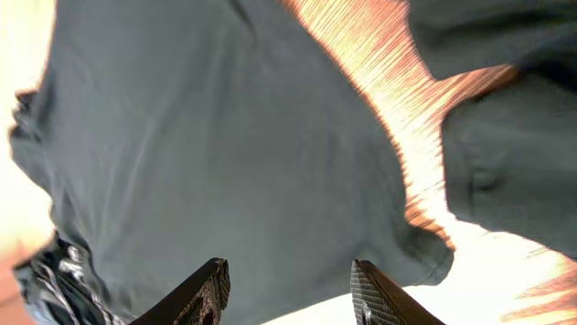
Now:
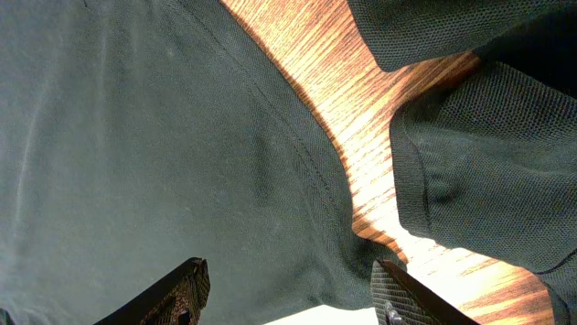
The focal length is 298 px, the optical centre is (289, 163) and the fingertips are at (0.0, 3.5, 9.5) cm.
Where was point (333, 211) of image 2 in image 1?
[389, 199]
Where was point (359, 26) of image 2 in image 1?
[417, 47]
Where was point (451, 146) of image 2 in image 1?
[494, 143]
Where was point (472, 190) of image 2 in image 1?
[514, 180]
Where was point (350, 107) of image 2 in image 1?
[408, 111]
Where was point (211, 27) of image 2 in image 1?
[299, 51]
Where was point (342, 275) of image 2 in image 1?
[394, 254]
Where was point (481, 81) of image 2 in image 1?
[517, 89]
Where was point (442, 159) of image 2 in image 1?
[486, 155]
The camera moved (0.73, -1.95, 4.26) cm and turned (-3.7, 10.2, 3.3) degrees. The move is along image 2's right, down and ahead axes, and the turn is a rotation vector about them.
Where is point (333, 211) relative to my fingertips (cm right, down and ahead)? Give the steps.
Same point in image 1: (389, 199)
Lens distortion: small
Corrected for the turn = (389, 199) rotated by (3.7, -10.2, -3.3) degrees = (334, 174)
Shift in y = 174 - 211 = -37 px
Pixels from centre = 174 - 163 = 11 px
Depth = (focal length * move down - pixels from centre * move ahead) / shift = (298 * (-1.95) - 11 * 4.26) / (-37) = (-581.1 - 46.86) / (-37) = -627.96 / (-37) = 17.0 cm
Right of the camera = (x - centre x) * depth / focal length = (333 - 289) * 17.0 / 298 = 2.5 cm
Down from the camera = (y - centre y) * depth / focal length = (211 - 163) * 17.0 / 298 = 2.7 cm
Offset = (right, down, depth) - fingertips = (2.5, 2.7, 17.0) - (0.0, 3.5, 9.5) = (2.5, -0.8, 7.5) cm
Would the fingertips close on that exact spot? no
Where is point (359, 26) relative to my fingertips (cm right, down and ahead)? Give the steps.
Same point in image 1: (417, 47)
Lens distortion: small
Corrected for the turn = (417, 47) rotated by (3.7, -10.2, -3.3) degrees = (354, 26)
Shift in x = 354 - 359 = -5 px, too small to triangulate
Depth by eye ≈ 10.7 cm
Right of the camera = (x - centre x) * depth / focal length = (359 - 289) * 10.7 / 298 = 2.5 cm
Down from the camera = (y - centre y) * depth / focal length = (26 - 163) * 10.7 / 298 = -4.9 cm
Offset = (right, down, depth) - fingertips = (2.5, -4.9, 10.7) - (0.0, 3.5, 9.5) = (2.5, -8.4, 1.2) cm
Would the fingertips close on that exact spot? no
